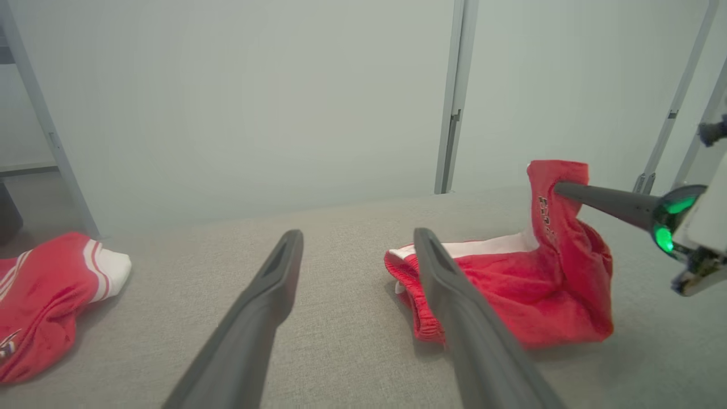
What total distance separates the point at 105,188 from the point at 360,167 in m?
0.615

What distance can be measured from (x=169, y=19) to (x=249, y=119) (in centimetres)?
23.5

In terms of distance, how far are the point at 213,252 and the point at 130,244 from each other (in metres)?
0.141

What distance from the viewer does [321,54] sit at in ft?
2.111

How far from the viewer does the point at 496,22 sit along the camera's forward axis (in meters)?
0.723

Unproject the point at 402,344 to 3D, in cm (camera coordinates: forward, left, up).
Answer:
(24.3, -3.5, -11.1)

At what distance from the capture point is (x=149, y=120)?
1.954 feet

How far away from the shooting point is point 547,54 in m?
0.798

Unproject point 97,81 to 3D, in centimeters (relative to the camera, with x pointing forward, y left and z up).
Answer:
(54.0, 53.8, 27.7)

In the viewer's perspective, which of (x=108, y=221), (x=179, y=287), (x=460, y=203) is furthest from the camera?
(x=108, y=221)

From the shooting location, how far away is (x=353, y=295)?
29.2cm

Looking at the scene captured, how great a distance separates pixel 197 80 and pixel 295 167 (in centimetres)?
28.3

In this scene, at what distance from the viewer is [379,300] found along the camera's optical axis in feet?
0.941

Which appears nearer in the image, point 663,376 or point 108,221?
point 663,376

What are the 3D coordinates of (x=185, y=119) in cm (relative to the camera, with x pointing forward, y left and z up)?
(61.5, 39.6, 22.1)

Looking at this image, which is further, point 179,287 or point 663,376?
point 179,287

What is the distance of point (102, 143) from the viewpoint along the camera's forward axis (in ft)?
1.928

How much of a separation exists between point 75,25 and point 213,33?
0.250m

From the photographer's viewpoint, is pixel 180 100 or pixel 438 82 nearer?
pixel 180 100

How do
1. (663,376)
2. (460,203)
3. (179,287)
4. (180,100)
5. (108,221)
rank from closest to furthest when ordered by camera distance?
(663,376) → (179,287) → (460,203) → (180,100) → (108,221)

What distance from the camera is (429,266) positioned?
0.084 metres

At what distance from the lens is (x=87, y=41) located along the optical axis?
1.664 feet

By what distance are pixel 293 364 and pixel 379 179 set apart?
0.645 metres
